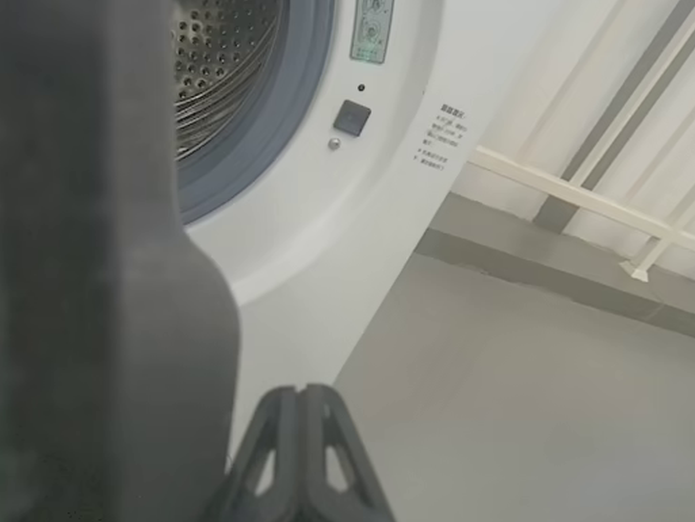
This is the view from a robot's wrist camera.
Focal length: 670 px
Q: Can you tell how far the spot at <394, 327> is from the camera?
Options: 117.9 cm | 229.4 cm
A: 117.9 cm
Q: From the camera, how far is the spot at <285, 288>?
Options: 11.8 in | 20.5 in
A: 20.5 in
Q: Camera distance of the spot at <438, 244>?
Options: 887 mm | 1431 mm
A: 1431 mm
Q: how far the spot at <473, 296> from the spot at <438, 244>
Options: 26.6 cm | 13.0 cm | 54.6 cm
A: 13.0 cm
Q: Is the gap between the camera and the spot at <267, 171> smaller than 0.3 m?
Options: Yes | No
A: No
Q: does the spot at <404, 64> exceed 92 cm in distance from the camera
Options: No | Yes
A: No
